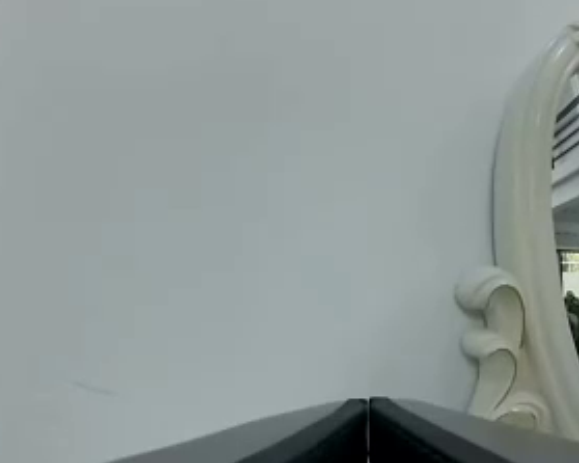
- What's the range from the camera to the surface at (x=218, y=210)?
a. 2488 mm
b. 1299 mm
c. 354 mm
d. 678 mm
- c.
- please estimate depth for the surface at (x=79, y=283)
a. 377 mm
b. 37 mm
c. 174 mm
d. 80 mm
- a.
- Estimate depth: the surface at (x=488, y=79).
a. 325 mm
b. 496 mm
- a.
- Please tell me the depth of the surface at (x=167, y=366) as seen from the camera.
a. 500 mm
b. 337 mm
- b.
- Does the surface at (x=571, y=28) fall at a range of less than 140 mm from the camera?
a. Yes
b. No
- b.
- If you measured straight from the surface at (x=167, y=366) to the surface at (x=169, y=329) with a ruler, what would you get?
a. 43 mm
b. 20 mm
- a.
